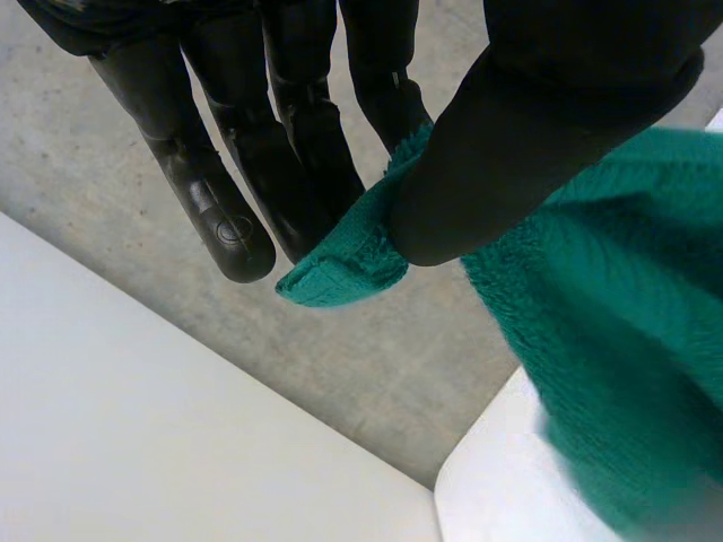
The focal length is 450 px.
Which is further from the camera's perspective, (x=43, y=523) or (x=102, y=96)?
(x=102, y=96)

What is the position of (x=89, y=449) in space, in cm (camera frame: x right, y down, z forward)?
(-24.0, 15.4, 38.6)

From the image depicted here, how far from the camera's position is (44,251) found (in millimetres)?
599

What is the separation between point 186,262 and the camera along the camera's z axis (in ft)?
2.04

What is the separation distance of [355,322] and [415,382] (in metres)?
0.12

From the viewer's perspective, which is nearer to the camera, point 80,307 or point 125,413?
point 125,413

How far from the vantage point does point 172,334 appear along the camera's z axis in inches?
24.12

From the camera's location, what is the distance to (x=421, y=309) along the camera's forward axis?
62.8 cm

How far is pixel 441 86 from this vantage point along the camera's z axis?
57.6 cm

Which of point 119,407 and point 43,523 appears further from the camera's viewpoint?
point 119,407

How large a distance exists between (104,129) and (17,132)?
12.0cm

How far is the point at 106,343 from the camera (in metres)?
0.52

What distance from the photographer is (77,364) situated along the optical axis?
1.525 ft

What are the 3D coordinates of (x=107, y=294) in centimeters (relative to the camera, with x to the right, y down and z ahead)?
(-34.9, 2.7, 60.3)

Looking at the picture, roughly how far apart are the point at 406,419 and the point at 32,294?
1.681 ft

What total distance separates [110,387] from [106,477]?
11.6 centimetres

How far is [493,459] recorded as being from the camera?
0.56 m

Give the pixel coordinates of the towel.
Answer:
(340, 272)
